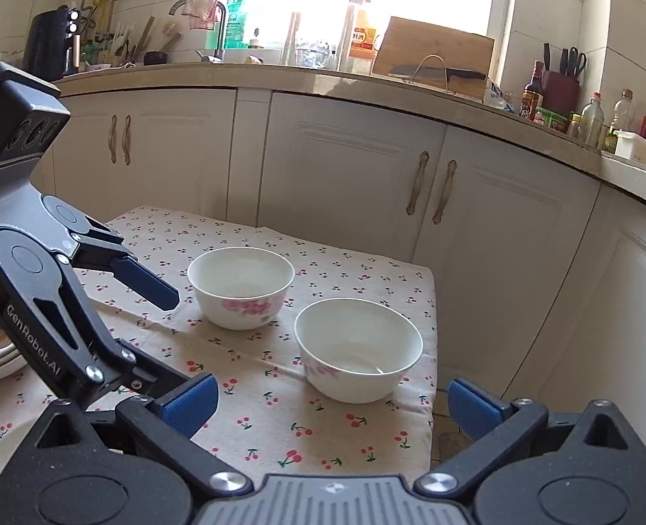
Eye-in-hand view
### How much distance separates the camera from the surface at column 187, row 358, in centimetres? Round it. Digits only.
31

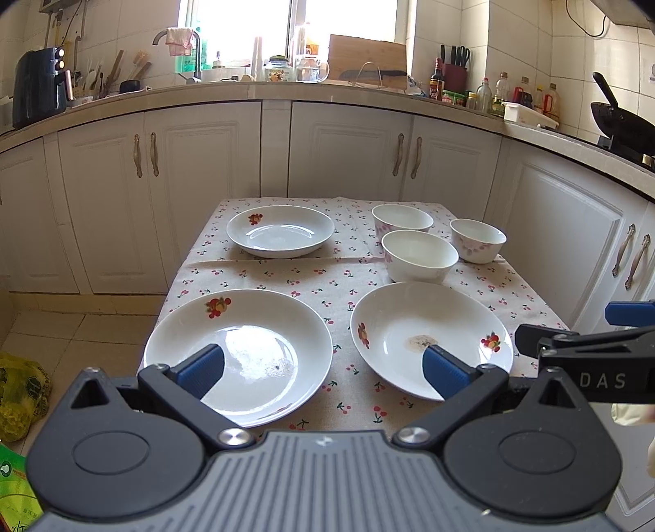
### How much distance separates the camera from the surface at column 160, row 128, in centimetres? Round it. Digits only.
75

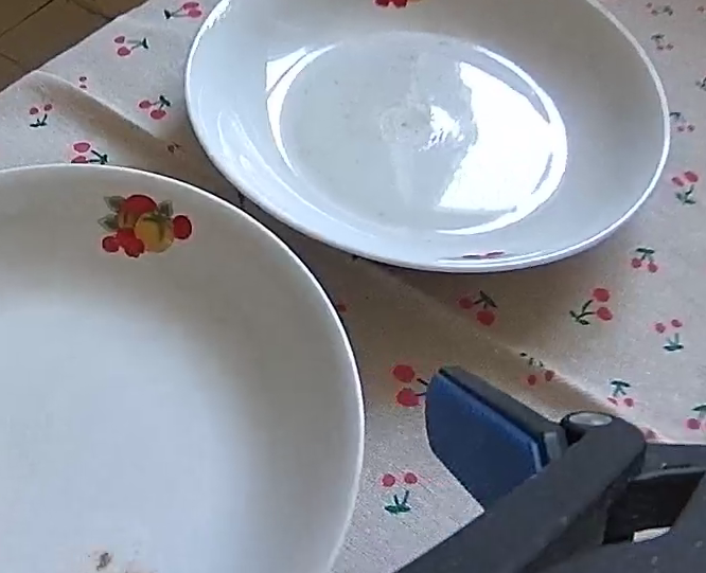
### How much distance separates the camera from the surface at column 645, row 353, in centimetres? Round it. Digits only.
26

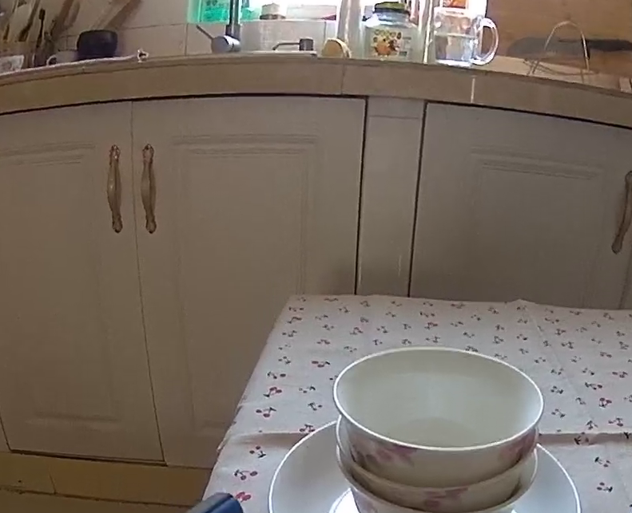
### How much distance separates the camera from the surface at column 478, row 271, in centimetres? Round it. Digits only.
94

